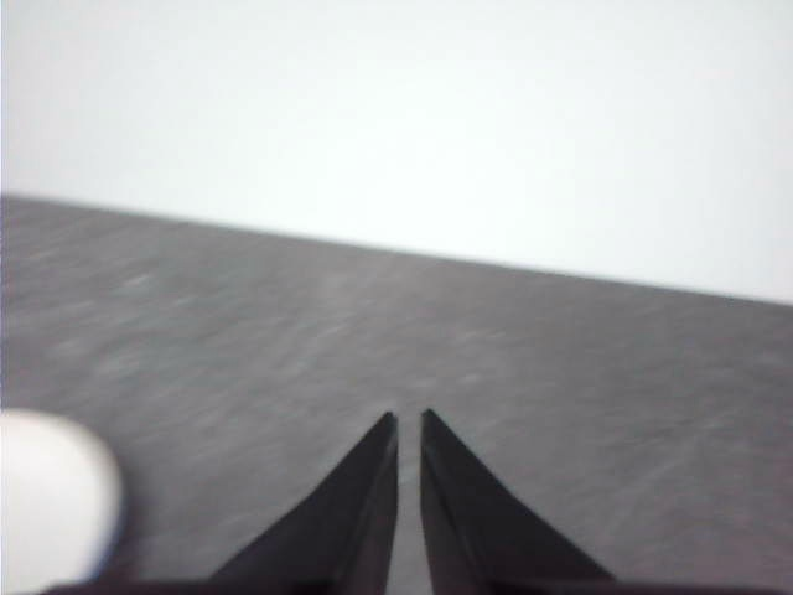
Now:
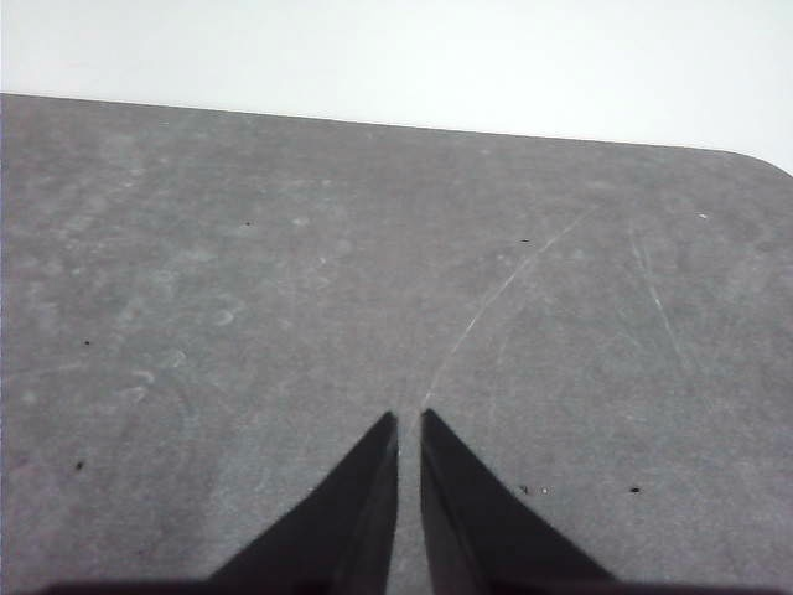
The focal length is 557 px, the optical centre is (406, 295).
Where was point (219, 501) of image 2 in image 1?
out of view
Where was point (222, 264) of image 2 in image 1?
[407, 414]
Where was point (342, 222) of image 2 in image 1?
[508, 380]
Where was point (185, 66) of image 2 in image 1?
[389, 217]
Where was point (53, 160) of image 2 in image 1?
[287, 298]
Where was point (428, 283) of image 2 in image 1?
[582, 457]
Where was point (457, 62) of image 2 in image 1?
[628, 225]
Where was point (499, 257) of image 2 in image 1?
[655, 437]
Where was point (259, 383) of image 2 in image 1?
hidden
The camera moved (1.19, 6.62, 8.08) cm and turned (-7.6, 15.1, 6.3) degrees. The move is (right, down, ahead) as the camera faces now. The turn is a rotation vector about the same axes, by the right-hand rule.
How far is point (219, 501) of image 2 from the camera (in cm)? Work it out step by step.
In image 1: out of view, so can't triangulate
Estimated depth ≈ 23.9 cm
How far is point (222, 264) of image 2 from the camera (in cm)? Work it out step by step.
In image 1: (407, 414)
Lens distortion: small
Without the rotation = (407, 414) rotated by (7.6, -15.1, -6.3) degrees = (268, 348)
Parallax in y = 348 - 264 = 84 px
Pixels from centre = 348 - 295 = 53 px
Depth = (focal length × move down - pixels from centre × move ahead) / parallax = (557 × 6.62 - 53 × 8.08) / 84 = (3687.34 - 428.24) / 84 = 3259.1 / 84 = 38.8 cm
